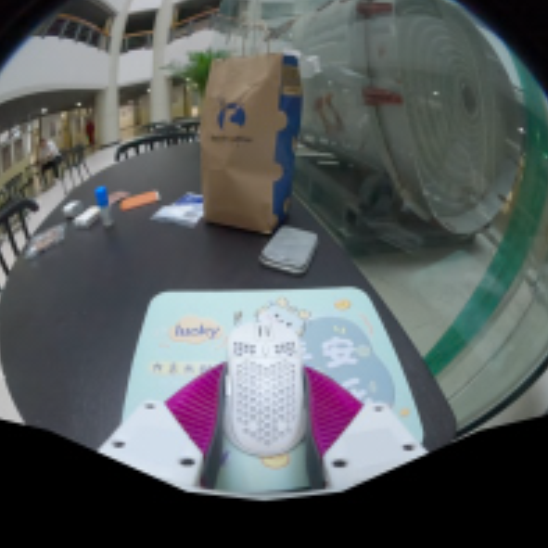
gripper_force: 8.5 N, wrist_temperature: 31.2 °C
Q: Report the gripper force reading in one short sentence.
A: The gripper force reading is 8.5 N.
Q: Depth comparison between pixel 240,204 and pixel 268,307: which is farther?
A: Pixel 240,204 is the farther one.
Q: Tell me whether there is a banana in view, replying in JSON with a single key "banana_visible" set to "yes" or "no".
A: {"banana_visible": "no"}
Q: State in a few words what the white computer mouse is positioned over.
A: The light green patterned mat
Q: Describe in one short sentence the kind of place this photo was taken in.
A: It is a large, bright indoor hall with columns and an upper level with railings.
